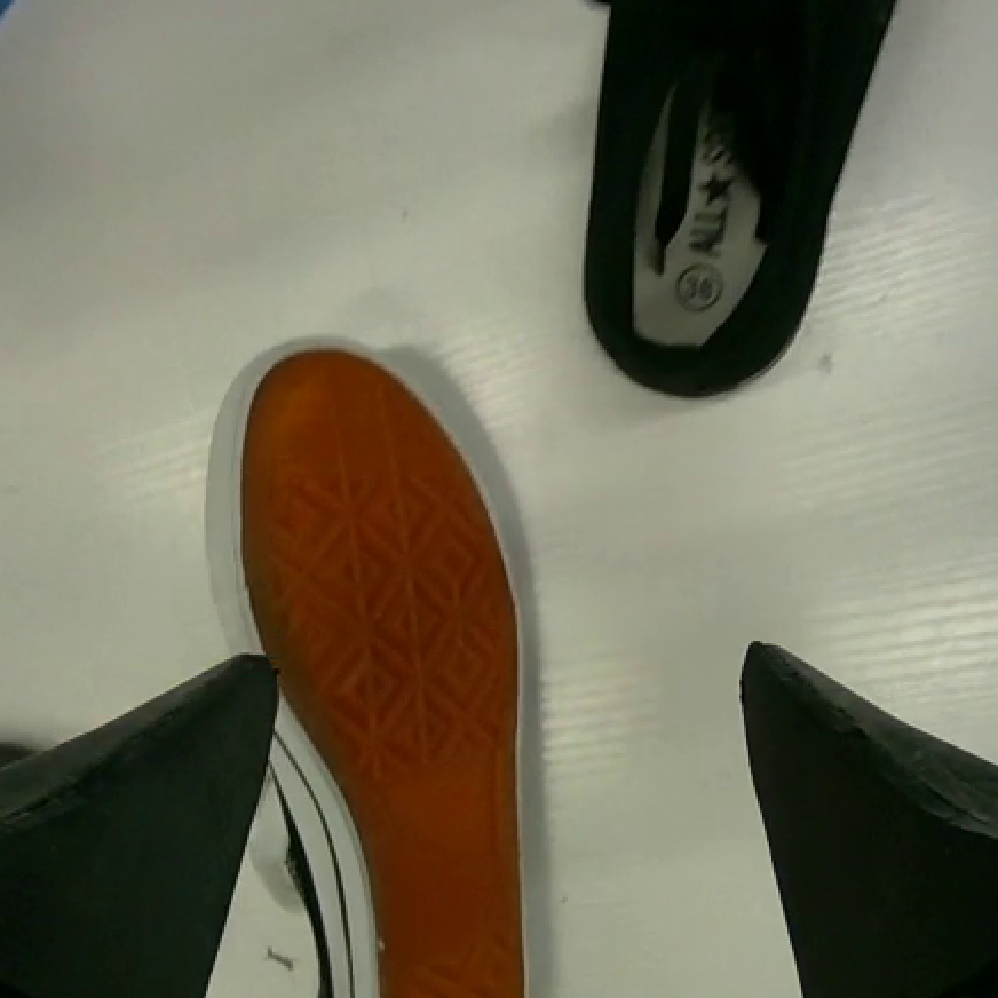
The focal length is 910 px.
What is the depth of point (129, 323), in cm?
31.5
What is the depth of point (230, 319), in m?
0.308
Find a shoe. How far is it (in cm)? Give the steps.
Position in the image: (729, 97)
Endpoints: (593, 184), (831, 202)
Apparent size = sqrt((831 - 593)^2 + (202 - 184)^2) = 239 px
Actual size: about 6.3 cm
Distance from the camera = focal length * actual size / apparent size = 910 * 6.3 / 239 = 24.0 cm
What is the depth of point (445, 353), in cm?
29.7
